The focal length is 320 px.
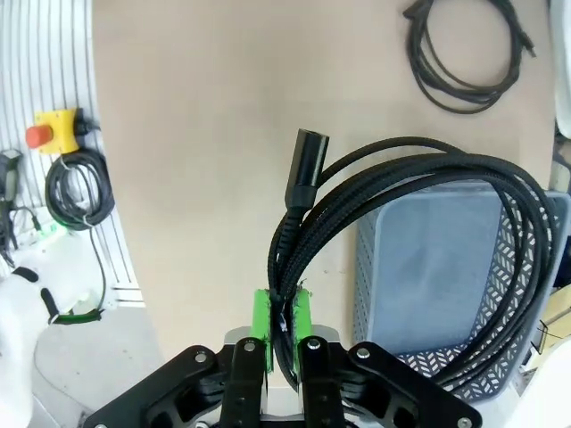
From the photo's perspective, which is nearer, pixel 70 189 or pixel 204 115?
pixel 204 115

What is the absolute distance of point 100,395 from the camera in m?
1.863

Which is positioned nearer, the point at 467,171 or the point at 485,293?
the point at 467,171

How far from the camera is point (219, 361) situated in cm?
9.9

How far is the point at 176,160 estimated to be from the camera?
35.4cm

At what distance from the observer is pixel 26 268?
41.3cm

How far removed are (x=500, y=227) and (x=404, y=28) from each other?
0.281m

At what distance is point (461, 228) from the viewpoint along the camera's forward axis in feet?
1.222

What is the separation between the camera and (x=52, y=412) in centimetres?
209.0

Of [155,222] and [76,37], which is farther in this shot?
[76,37]

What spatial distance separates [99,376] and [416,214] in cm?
228.4

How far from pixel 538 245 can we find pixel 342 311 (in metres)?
0.315

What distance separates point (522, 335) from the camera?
305 millimetres

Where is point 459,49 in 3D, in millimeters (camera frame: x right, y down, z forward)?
(201, -198, 297)

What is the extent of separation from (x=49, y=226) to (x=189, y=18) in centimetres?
48.1

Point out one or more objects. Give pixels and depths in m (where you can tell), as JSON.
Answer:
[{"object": "chunky black plug", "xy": [310, 160], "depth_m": 0.121}, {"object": "grey-blue plastic lattice basket", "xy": [428, 268], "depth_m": 0.394}, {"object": "thin black cord", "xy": [428, 178]}]

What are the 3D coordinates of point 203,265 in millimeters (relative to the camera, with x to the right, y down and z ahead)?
(-104, 57, 404)

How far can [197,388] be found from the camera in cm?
9.0
